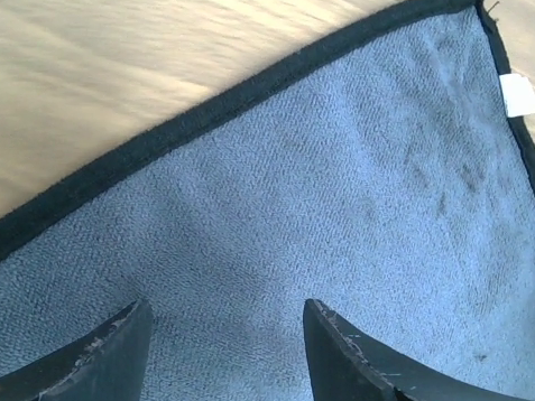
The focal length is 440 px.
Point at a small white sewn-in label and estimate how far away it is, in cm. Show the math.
Location: (523, 102)
Opposite edges: (518, 74), (526, 114)
Size in the image = sqrt((526 - 518)^2 + (114 - 74)^2) = 41 px
Real size: about 2.2 cm
Depth = focal length * real size / size in the image = 440 * 2.2 / 41 = 23.6 cm
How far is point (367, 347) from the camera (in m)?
0.10
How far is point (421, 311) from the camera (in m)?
0.20
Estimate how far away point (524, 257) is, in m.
0.24
